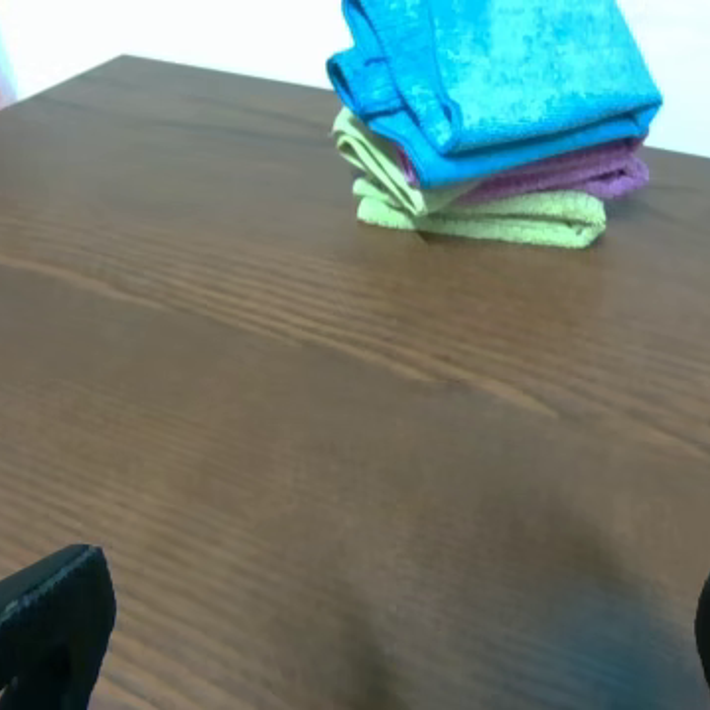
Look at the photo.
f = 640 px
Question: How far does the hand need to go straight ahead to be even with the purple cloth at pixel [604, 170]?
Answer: 34.6 cm

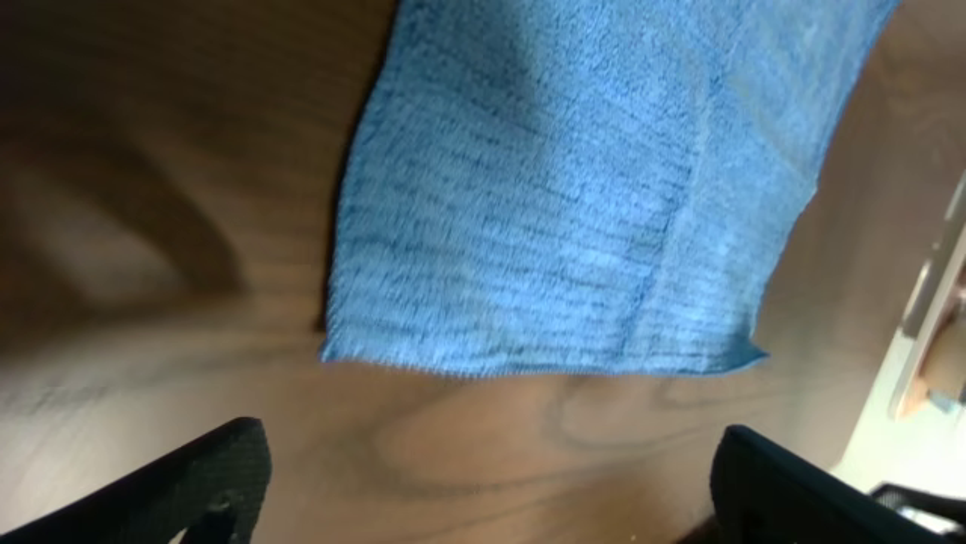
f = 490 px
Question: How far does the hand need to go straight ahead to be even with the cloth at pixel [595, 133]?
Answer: 10.7 cm

